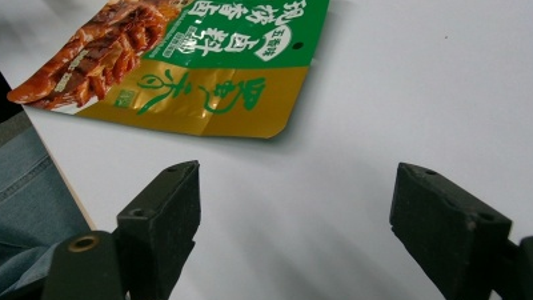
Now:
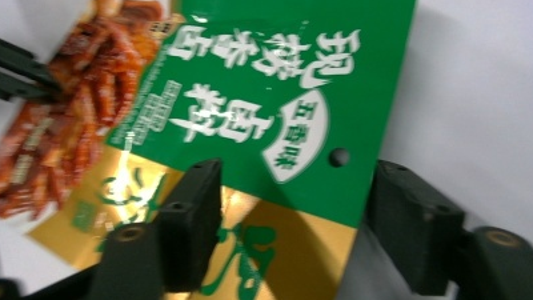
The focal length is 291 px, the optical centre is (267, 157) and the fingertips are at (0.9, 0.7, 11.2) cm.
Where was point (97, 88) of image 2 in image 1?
[134, 34]
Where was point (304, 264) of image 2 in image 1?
[282, 86]
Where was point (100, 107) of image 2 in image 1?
[136, 42]
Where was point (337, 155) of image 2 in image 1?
[297, 45]
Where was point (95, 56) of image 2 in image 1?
[128, 18]
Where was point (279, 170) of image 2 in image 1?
[265, 57]
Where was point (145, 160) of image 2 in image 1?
[173, 65]
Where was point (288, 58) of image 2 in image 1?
[266, 15]
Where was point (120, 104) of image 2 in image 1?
[152, 40]
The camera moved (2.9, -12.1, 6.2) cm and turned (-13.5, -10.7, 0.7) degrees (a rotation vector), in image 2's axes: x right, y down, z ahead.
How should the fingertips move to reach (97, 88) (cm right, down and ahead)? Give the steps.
In image 1: (134, 34)
Lens distortion: small
Without the rotation = (134, 34) rotated by (13.5, 10.7, -0.7) degrees = (180, -43)
Shift in y = -43 − 88 = -131 px
Pixels from centre = -43 − 157 = -200 px
Depth = (focal length × move down − pixels from centre × move ahead) ÷ shift = (291 × (-12.1) − (-200) × 6.2) ÷ (-131) = (-3521.1 − (-1240)) ÷ (-131) = -2281.1 ÷ (-131) = 17.4 cm
Right of the camera = (x − centre x) × depth ÷ focal length = (97 − 267) × 17.4 ÷ 291 = -10.2 cm
Down from the camera = (y − centre y) × depth ÷ focal length = (88 − 157) × 17.4 ÷ 291 = -4.1 cm
From the fingertips = (right, down, depth) − fingertips = (-10.2, -4.1, 17.4) − (0.9, 0.7, 11.2) = (-11.1, -4.8, 6.2) cm
Between the fingers? no
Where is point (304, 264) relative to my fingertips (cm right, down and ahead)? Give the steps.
In image 1: (282, 86)
Lens distortion: small
Without the rotation = (282, 86) rotated by (13.5, 10.7, -0.7) degrees = (341, 3)
Shift in y = 3 − 264 = -261 px
Pixels from centre = 3 − 157 = -154 px
Depth = (focal length × move down − pixels from centre × move ahead) ÷ shift = (291 × (-12.1) − (-154) × 6.2) ÷ (-261) = (-3521.1 − (-954.8)) ÷ (-261) = -2566.3 ÷ (-261) = 9.8 cm
Right of the camera = (x − centre x) × depth ÷ focal length = (304 − 267) × 9.8 ÷ 291 = 1.2 cm
Down from the camera = (y − centre y) × depth ÷ focal length = (264 − 157) × 9.8 ÷ 291 = 3.6 cm
From the fingertips = (right, down, depth) − fingertips = (1.2, 3.6, 9.8) − (0.9, 0.7, 11.2) = (0.3, 2.9, -1.4) cm
Between the fingers? no
